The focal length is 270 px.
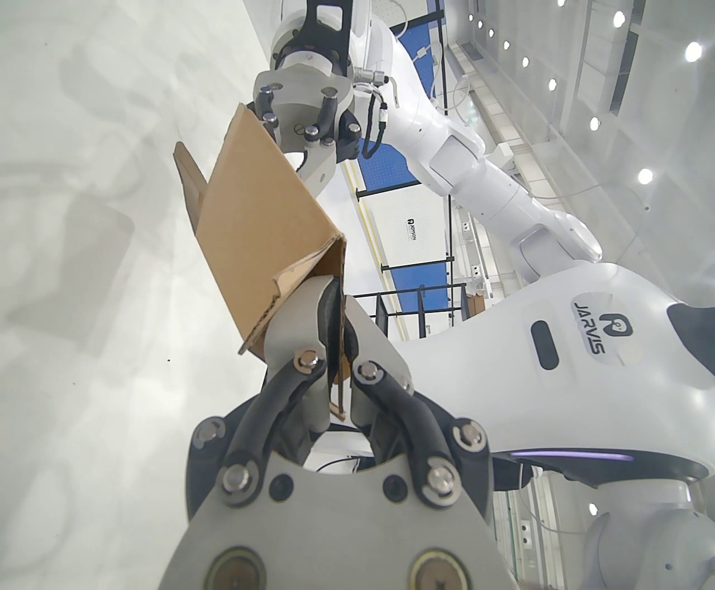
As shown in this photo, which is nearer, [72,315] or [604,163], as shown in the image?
[72,315]

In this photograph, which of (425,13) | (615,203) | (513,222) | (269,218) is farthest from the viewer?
(615,203)

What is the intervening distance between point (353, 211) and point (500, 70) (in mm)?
5205

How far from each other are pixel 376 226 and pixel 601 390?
355.1 centimetres

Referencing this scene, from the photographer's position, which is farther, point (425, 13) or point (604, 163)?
point (604, 163)

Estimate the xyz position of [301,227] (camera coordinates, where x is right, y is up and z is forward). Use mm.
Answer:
(-18, 32, 120)

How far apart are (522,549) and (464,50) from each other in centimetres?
948.1

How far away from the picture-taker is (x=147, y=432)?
23.5 centimetres

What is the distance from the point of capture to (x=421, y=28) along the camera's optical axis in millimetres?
2016

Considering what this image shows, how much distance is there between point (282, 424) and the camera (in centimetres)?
7.3

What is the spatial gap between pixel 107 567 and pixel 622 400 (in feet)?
1.660

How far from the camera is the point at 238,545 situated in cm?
4.8

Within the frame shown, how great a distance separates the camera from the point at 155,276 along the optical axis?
0.857 feet

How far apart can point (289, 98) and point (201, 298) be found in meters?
0.235

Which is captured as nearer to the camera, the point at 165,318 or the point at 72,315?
the point at 72,315

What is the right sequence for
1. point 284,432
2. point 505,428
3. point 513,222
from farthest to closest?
point 513,222
point 505,428
point 284,432

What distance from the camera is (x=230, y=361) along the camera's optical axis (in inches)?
13.91

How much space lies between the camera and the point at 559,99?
4006mm

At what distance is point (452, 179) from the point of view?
41.6 centimetres

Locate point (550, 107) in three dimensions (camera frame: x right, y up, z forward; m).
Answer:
(3.578, 3.290, 4.273)

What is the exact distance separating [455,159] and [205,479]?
46.5cm

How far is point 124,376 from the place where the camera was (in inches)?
8.73

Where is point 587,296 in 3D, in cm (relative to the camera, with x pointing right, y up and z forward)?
(31.9, 0.4, 33.1)
